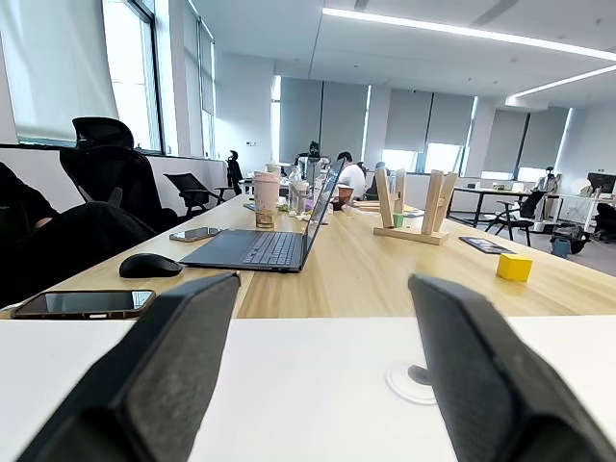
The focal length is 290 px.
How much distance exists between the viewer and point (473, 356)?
6.2 centimetres

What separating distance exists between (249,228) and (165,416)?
31.72 inches

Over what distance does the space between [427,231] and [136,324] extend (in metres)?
0.858

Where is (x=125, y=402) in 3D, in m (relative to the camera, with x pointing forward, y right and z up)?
(0.049, -0.032, -0.026)

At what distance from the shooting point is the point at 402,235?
866 millimetres

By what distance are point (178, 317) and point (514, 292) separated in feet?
1.934

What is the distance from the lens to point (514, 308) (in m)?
0.446

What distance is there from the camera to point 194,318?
71mm

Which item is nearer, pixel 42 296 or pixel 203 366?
pixel 203 366

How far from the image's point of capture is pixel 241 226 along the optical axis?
85.0cm

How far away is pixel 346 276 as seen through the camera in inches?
20.94

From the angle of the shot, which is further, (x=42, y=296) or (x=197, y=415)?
(x=42, y=296)

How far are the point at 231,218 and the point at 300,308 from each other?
2.128 ft

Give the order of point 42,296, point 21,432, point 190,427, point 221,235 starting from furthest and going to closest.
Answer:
point 221,235 → point 42,296 → point 21,432 → point 190,427

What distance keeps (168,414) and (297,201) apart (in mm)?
1060

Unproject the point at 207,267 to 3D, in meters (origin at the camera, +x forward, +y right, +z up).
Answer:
(0.538, -0.198, -0.029)

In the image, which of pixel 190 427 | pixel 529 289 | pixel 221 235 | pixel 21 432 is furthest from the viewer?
pixel 221 235

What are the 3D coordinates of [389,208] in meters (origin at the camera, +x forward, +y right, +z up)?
(0.875, 0.225, 0.129)

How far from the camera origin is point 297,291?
0.458 m

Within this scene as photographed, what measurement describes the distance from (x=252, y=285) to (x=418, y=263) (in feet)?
1.196

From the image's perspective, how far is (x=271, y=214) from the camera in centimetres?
89.4

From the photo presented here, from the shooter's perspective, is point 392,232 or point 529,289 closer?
point 529,289

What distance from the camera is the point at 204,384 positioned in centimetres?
7.6
